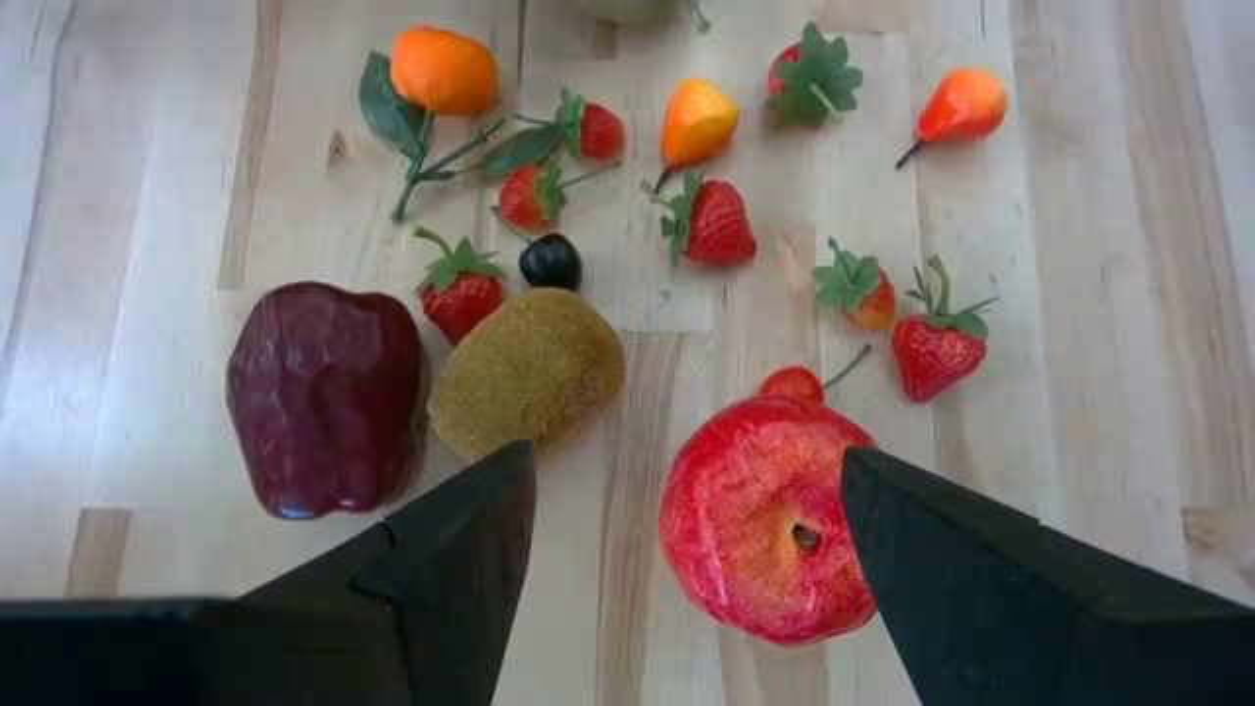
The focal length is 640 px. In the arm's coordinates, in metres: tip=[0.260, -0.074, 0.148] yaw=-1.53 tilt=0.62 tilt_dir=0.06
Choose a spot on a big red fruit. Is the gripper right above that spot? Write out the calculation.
Big red fruit: at (765, 520)
Where the gripper would land: (672, 500)
Gap right in the image ≈ 0.026 m
Gap up in the image ≈ -0.006 m
Image right, in the arm's axes = (cos(yaw), sin(yaw)) = (cos(-1.53), sin(-1.53)) = (0.041, -0.999)
Image up, in the arm's axes = (-sin(yaw), cos(yaw)) = (0.999, 0.041)
Move = gap right × image right + gap up × image up = 0.026 × (0.041, -0.999) + (-0.006) × (0.999, 0.041) = (-0.005, -0.026) m
Goal = tip + move = (0.260, -0.074) + (-0.005, -0.026) = (0.255, -0.100) m
Distance to move = √((-0.005)² + (-0.026)²) = 0.026 m
Lined up (within 0.02 m)? 0.026 ≥ 0.02, so no
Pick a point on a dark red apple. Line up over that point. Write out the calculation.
Dark red apple: at (324, 395)
Where the gripper would land: (672, 500)
Gap right in the image ≈ -0.114 m
Gap up in the image ≈ 0.035 m
Image right, in the arm's axes = (cos(yaw), sin(yaw)) = (cos(-1.53), sin(-1.53)) = (0.041, -0.999)
Image up, in the arm's axes = (-sin(yaw), cos(yaw)) = (0.999, 0.041)
Move = gap right × image right + gap up × image up = -0.114 × (0.041, -0.999) + 0.035 × (0.999, 0.041) = (0.030, 0.115) m
Goal = tip + move = (0.260, -0.074) + (0.030, 0.115) = (0.290, 0.041) m
Distance to move = √(0.030² + 0.115²) = 0.119 m
Lined up before moving (within 0.02 m)? 0.119 ≥ 0.02, so no
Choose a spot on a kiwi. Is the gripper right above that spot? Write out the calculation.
Kiwi: at (526, 371)
Where the gripper would land: (672, 500)
Gap right in the image ≈ -0.047 m
Gap up in the image ≈ 0.042 m
Image right, in the arm's axes = (cos(yaw), sin(yaw)) = (cos(-1.53), sin(-1.53)) = (0.041, -0.999)
Image up, in the arm's axes = (-sin(yaw), cos(yaw)) = (0.999, 0.041)
Move = gap right × image right + gap up × image up = -0.047 × (0.041, -0.999) + 0.042 × (0.999, 0.041) = (0.040, 0.049) m
Goal = tip + move = (0.260, -0.074) + (0.040, 0.049) = (0.300, -0.025) m
Distance to move = √(0.040² + 0.049²) = 0.063 m
Lined up (within 0.02 m)? 0.063 ≥ 0.02, so no
